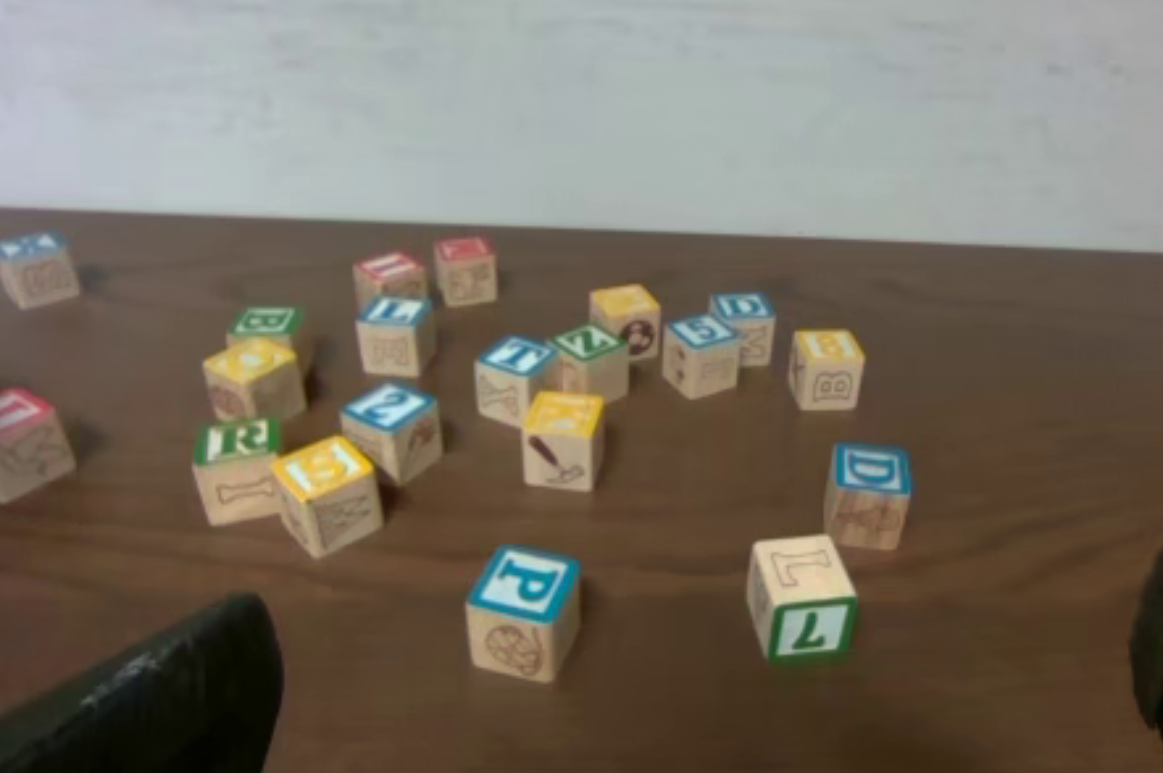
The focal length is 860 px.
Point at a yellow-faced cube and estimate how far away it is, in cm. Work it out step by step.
Position in the image: (327, 474)
Edge pixels: (309, 449), (348, 543)
Size in pixels = sqrt((348 - 309)^2 + (543 - 449)^2) = 102 px
True size: about 4.0 cm
Distance = focal length * true size / size in pixels = 860 * 4.0 / 102 = 33.7 cm
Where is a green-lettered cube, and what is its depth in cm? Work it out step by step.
Position in the image: (801, 592)
Edge pixels: (802, 537), (802, 661)
Size in pixels = 661 - 537 = 124 px
True size: about 4.3 cm
Distance = focal length * true size / size in pixels = 860 * 4.3 / 124 = 29.8 cm
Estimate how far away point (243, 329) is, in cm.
41.2
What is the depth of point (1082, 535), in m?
0.368
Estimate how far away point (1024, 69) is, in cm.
58.5
